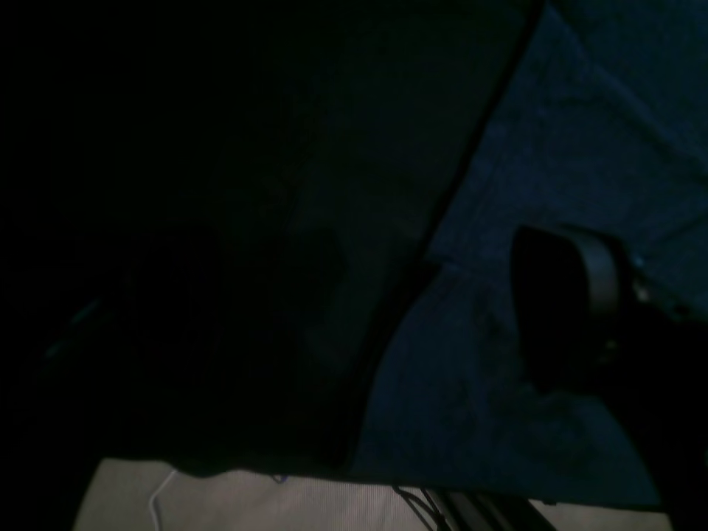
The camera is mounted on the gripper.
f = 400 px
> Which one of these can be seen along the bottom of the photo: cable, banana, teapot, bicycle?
Cable
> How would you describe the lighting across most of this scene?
Very dim, mostly dark
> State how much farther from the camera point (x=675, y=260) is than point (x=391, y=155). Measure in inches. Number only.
3.0
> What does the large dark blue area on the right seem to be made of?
Fabric or cloth
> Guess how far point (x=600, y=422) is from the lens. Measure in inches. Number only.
9.8
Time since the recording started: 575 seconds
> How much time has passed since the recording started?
575 seconds have passed since the recording started.
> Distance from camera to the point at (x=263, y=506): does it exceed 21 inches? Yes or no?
Yes.
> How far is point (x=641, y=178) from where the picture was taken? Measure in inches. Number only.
8.8
